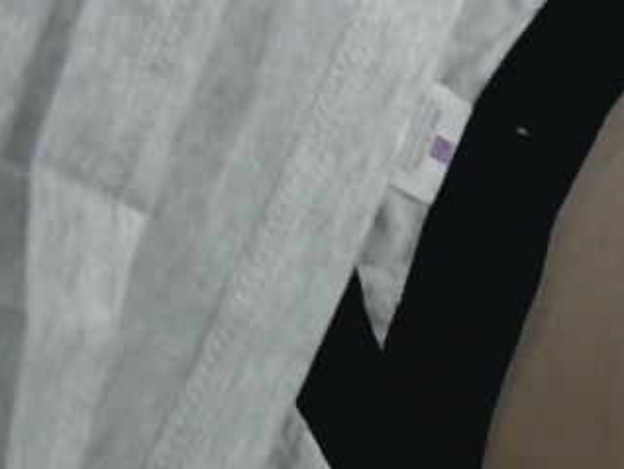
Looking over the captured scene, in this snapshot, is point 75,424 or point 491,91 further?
point 491,91

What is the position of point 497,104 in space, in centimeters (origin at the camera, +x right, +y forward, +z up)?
(4.3, 20.9, 3.0)

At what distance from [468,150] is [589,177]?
0.102 ft

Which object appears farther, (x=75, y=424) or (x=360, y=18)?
(x=360, y=18)

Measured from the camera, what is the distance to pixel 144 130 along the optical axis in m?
0.195

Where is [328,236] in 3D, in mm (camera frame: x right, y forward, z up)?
(4, 196, 0)

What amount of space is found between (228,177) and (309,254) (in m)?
0.024

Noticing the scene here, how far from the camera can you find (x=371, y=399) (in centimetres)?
19.0

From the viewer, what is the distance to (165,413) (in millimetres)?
187

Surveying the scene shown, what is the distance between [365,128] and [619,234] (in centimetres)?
6.6

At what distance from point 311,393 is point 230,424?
0.018m

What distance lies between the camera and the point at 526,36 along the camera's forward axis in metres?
0.212

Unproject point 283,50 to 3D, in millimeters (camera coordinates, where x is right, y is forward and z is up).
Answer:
(-6, 203, 40)

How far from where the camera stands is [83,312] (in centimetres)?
18.8

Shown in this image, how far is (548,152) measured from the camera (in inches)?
8.21

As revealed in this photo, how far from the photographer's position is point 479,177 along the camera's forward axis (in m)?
0.205

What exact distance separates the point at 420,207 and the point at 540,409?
5.4cm

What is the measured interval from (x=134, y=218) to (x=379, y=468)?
7.3 cm

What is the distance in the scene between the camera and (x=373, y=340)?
0.637 ft

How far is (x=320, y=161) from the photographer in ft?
0.656
